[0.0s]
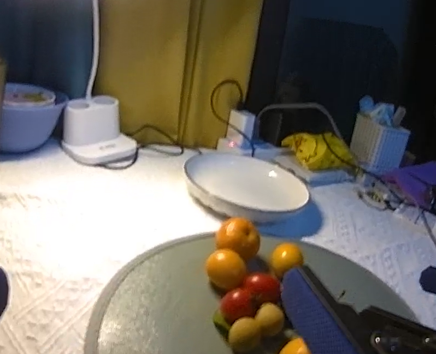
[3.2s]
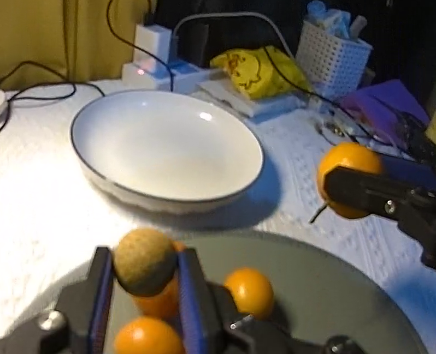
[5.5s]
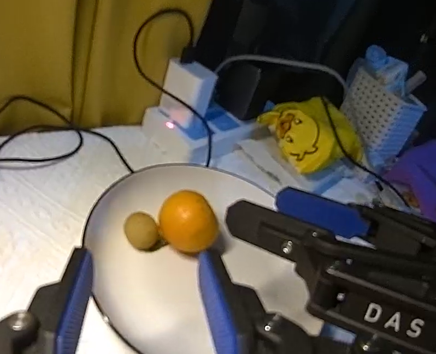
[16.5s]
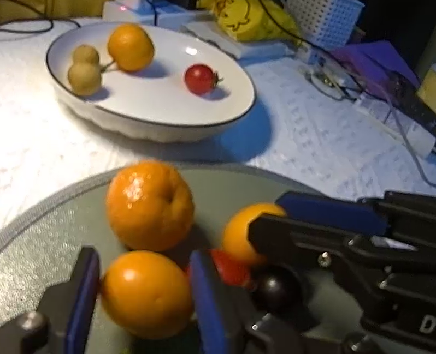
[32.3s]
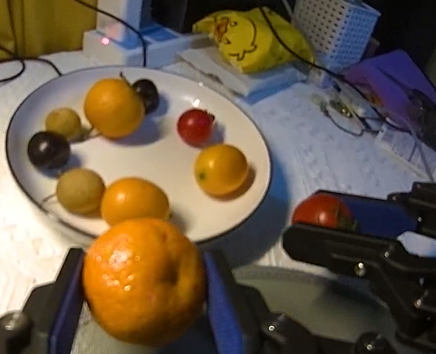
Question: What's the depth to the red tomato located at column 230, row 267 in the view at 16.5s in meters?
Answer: About 0.152 m.

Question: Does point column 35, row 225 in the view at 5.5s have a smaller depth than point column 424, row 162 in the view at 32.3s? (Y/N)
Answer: Y.

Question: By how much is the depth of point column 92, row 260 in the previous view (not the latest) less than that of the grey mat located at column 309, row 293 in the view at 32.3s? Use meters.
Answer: 0.090 m.

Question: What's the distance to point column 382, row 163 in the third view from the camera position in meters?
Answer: About 0.444 m.

